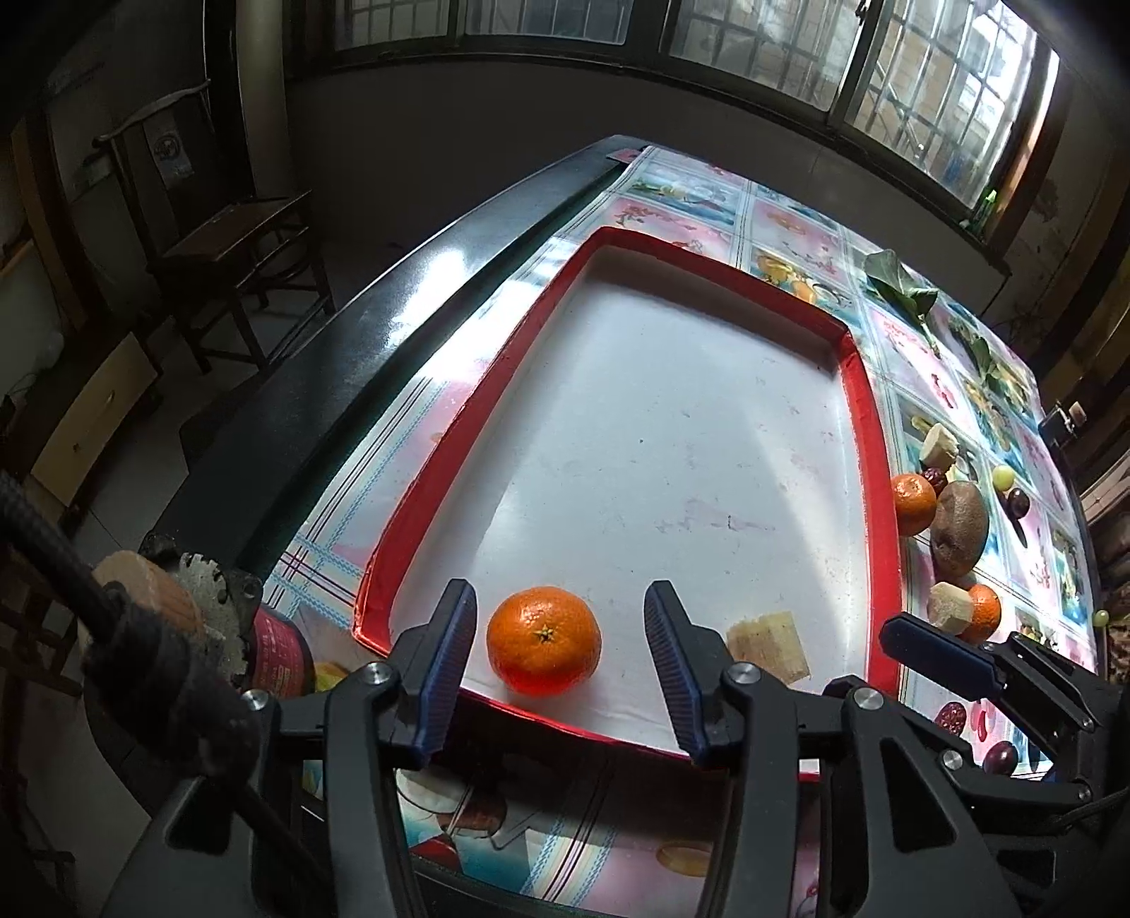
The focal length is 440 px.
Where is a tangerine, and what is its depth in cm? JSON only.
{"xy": [916, 498], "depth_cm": 17.6}
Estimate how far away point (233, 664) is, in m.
0.082
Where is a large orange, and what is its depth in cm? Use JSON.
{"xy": [543, 635], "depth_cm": 11.8}
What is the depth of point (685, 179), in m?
0.427
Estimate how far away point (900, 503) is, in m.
0.181
